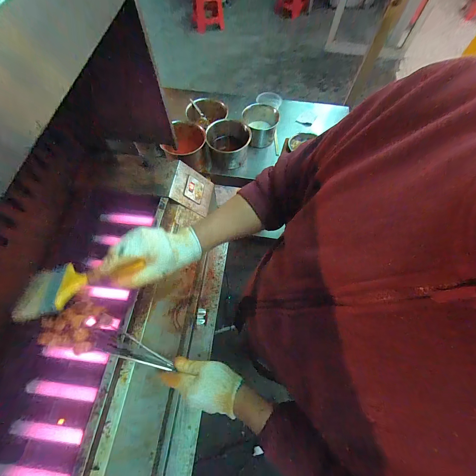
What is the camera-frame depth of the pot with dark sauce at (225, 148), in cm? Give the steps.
Edge pixels: (227, 119), (227, 170)
True size across the line of sight ≈ 18.3 cm
Size in the image = 170 − 119 = 51 px
Focal length ≈ 240 px
Depth = focal length × true size ÷ size in the image = 240 × 18.3 ÷ 51 = 86.1 cm
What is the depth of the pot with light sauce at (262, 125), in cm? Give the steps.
Edge pixels: (259, 103), (259, 148)
True size across the line of sight ≈ 17.2 cm
Size in the image = 148 − 103 = 45 px
Depth = focal length × true size ÷ size in the image = 240 × 17.2 ÷ 45 = 91.7 cm
